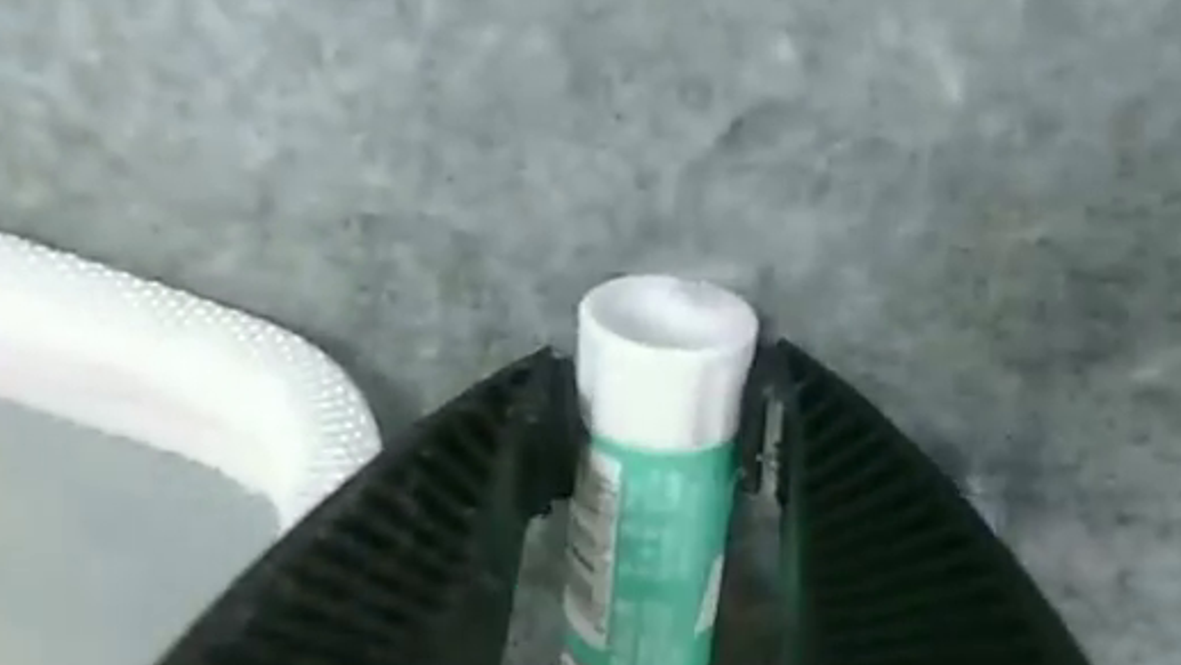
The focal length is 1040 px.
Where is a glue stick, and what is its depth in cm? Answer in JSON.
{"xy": [668, 346], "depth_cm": 11.0}
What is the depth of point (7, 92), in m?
0.113
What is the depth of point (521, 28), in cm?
10.7
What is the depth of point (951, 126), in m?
0.109
